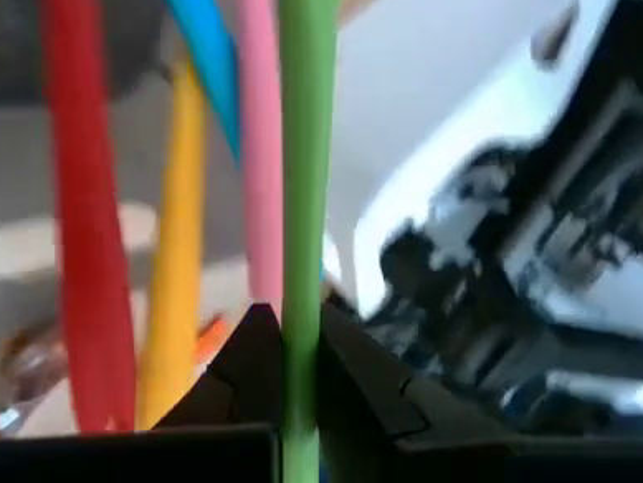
the spot at column 508, row 298 further from lens than the spot at column 564, row 207
(Y/N) Answer: N
What distance separates the spot at column 533, row 305 from the camera in meters? Number only. Answer: 0.48
Please determine whether the spot at column 500, row 358 is closer to the camera than the spot at column 524, row 181. (Y/N) Answer: Y
If I'm looking through this camera, how far away is the spot at column 576, row 90 in meters? Number only. Answer: 0.71
